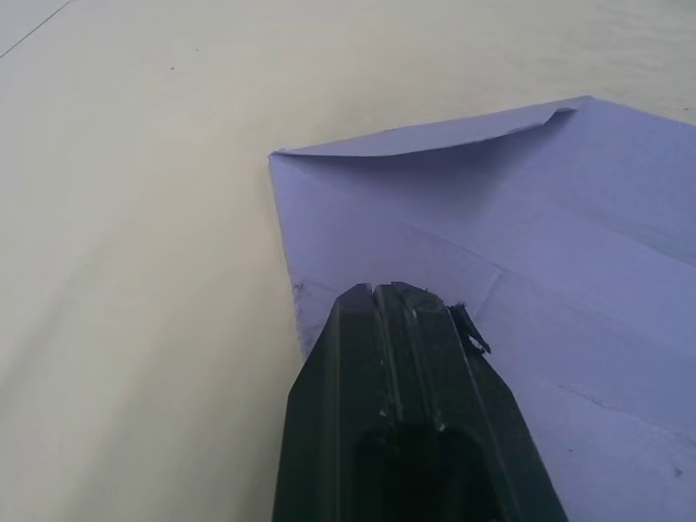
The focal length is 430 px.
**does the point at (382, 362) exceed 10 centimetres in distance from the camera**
No.

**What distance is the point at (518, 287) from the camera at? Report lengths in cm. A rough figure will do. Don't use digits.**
Eleven centimetres.

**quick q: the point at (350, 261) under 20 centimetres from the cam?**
Yes.

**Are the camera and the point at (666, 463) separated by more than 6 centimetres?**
Yes.

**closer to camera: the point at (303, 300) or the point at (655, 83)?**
The point at (303, 300).

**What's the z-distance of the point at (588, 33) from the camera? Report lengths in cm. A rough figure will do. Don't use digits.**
Seventeen centimetres.

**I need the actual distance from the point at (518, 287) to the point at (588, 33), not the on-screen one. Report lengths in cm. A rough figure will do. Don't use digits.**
Thirteen centimetres.

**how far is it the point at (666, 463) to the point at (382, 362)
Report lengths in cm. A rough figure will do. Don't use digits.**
Seven centimetres.

